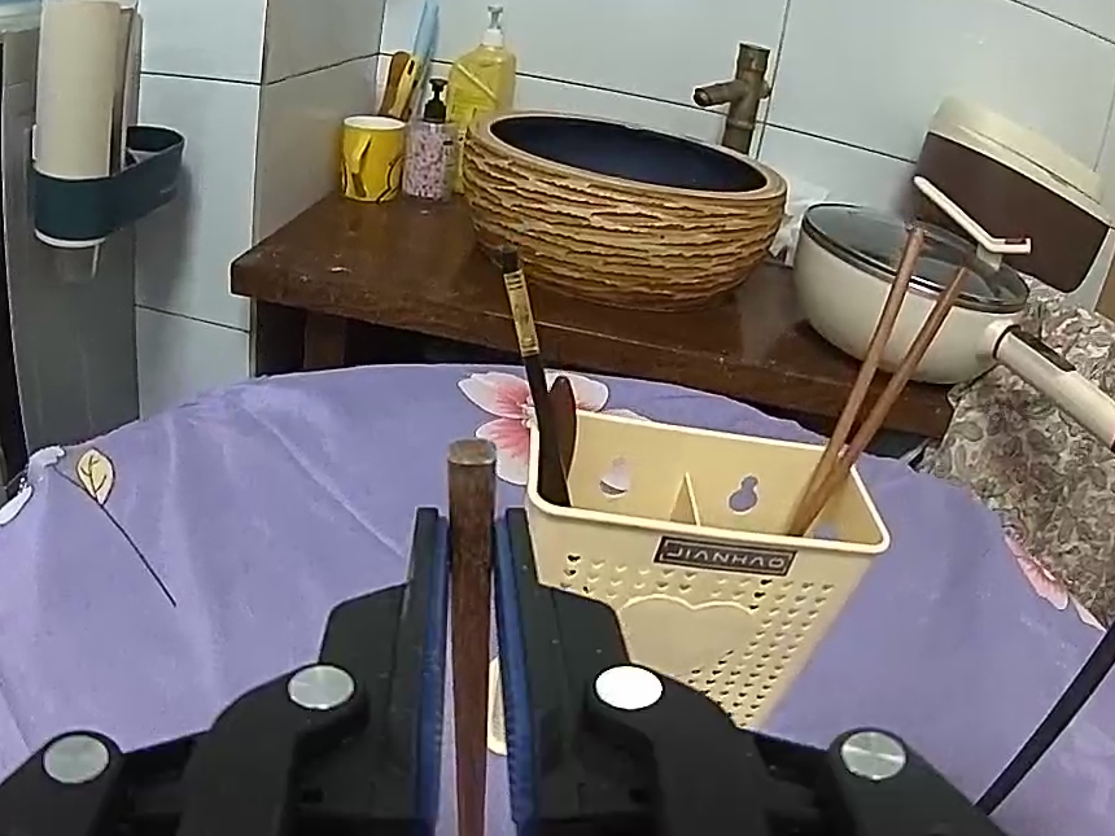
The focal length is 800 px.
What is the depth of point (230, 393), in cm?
55.9
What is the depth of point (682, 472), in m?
0.334
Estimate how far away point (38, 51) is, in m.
0.625
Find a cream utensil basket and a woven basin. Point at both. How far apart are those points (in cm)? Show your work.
Cream utensil basket: pixel (722, 602), depth: about 28.0 cm
Woven basin: pixel (629, 215), depth: about 76.1 cm
Offset across the image: about 22.1 cm
Depth offset = 76.1 - 28.0 = 48.1 cm
Distance = sqrt(offset across the image^2 + depth offset^2) = sqrt(22.1^2 + 48.1^2) = 52.9 cm
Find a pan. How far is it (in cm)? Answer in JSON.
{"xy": [844, 263], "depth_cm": 74.2}
